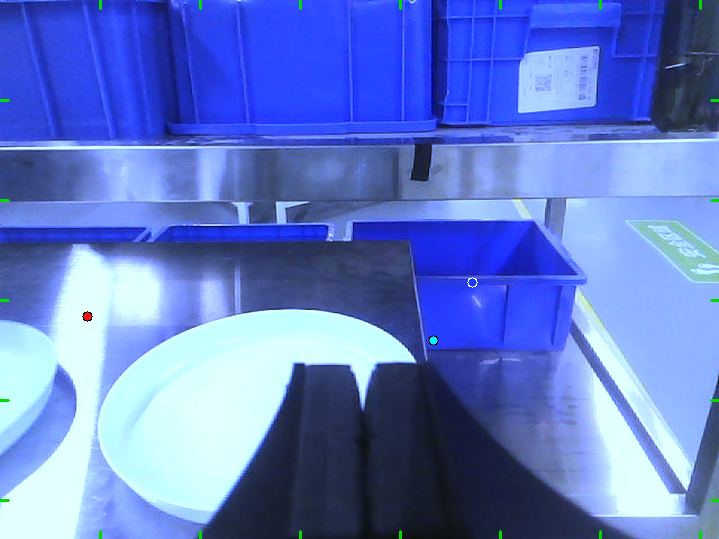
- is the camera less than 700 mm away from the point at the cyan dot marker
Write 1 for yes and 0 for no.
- 0
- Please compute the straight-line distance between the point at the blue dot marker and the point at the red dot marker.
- It's about 820 mm.
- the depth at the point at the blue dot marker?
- I'd estimate 1147 mm.
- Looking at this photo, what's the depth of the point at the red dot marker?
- Somewhere near 467 mm.
